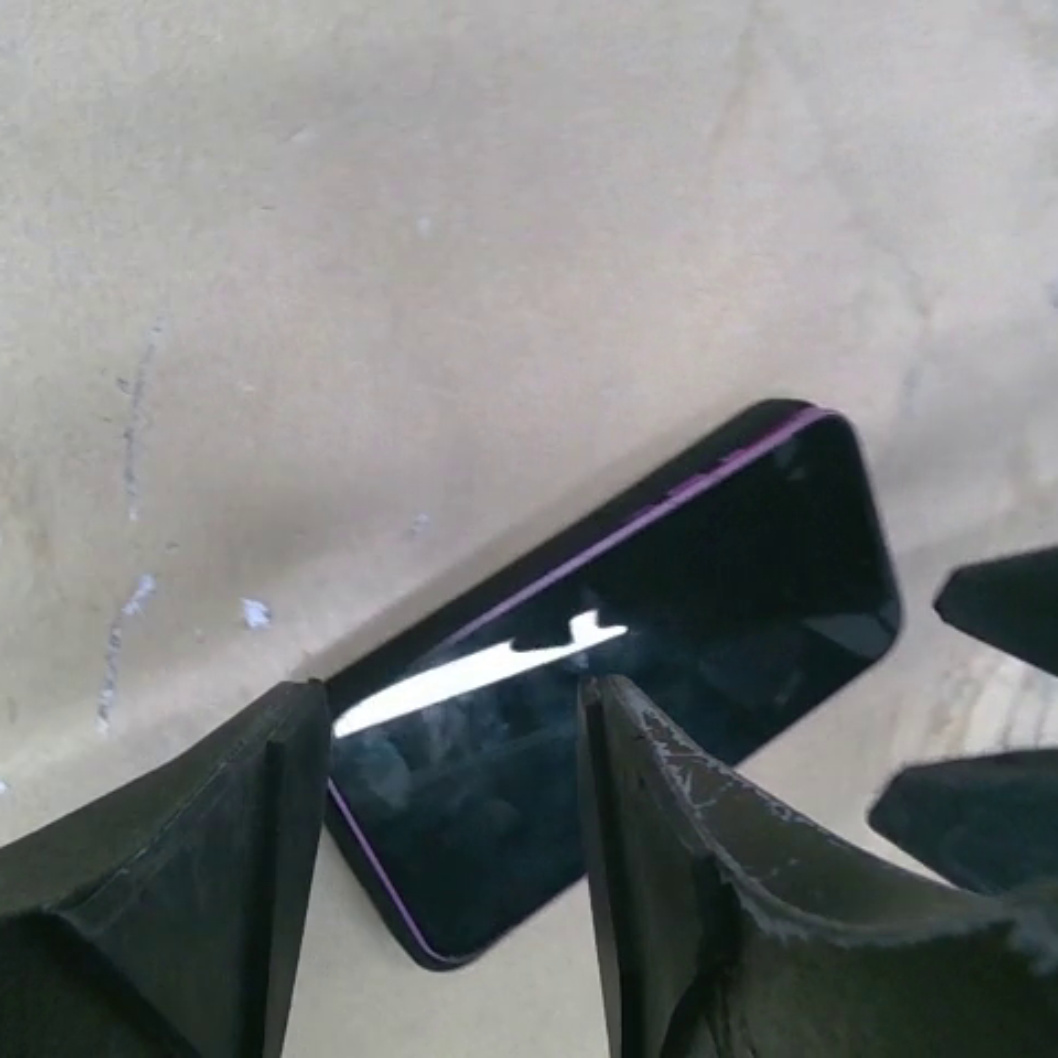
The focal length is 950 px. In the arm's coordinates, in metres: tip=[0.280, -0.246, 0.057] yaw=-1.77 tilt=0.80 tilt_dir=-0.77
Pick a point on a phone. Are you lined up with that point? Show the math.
Phone: at (715, 594)
Spot straight below the gripper: (346, 623)
Offset right in the image ≈ 0.084 m
Offset up in the image ≈ -0.001 m
Image right, in the arm's axes = (cos(yaw), sin(yaw)) = (cos(-1.77), sin(-1.77)) = (-0.198, -0.980)
Image up, in the arm's axes = (-sin(yaw), cos(yaw)) = (0.980, -0.198)
Move = offset right × image right + offset up × image up = 0.084 × (-0.198, -0.980) + (-0.001) × (0.980, -0.198) = (-0.018, -0.082) m
Goal = tip + move = (0.280, -0.246) + (-0.018, -0.082) = (0.262, -0.328) m
Distance to move = √((-0.018)² + (-0.082)²) = 0.084 m
Lined up (within 0.02 m)? 0.084 ≥ 0.02, so no
